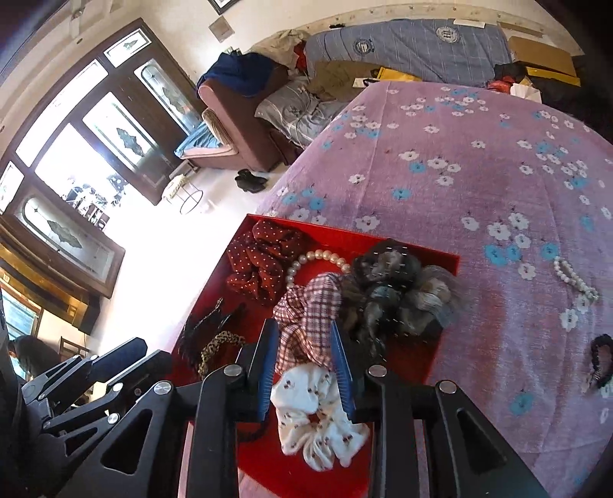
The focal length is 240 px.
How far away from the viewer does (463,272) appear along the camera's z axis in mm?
181

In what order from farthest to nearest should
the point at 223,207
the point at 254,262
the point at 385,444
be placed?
the point at 223,207
the point at 254,262
the point at 385,444

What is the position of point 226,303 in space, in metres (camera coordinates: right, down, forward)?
(-0.086, 0.045, 0.253)

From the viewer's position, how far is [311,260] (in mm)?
246

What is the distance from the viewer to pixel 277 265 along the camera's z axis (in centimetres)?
23.1

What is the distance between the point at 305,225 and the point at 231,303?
118mm

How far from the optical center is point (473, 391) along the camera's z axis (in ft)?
0.43

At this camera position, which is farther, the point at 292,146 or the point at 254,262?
the point at 292,146

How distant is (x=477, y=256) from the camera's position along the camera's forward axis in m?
0.18

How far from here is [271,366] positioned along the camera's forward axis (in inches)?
3.43

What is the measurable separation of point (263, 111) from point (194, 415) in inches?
66.52

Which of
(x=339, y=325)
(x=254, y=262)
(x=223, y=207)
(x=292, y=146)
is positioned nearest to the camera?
(x=339, y=325)

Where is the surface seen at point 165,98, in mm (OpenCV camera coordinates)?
(-1917, -2312, 2246)

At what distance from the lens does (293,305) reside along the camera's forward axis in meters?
0.19

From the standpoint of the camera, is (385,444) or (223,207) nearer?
(385,444)

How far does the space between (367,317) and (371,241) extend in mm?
77

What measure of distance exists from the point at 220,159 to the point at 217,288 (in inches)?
86.34

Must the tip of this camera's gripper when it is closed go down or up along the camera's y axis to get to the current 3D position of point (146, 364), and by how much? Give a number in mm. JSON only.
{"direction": "down", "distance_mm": 27}

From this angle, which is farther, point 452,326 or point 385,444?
point 452,326

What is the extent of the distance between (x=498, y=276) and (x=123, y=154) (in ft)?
11.71

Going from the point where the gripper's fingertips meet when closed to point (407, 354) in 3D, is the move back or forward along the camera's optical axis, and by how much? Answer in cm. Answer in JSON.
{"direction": "forward", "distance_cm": 3.8}

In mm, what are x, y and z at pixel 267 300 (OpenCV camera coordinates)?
(-35, 37, 234)

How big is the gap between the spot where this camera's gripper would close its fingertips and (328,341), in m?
0.03

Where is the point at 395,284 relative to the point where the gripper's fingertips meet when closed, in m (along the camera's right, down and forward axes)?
(0.064, -0.022, 0.026)

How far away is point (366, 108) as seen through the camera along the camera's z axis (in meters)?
0.37

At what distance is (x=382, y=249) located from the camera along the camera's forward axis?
17.4 cm
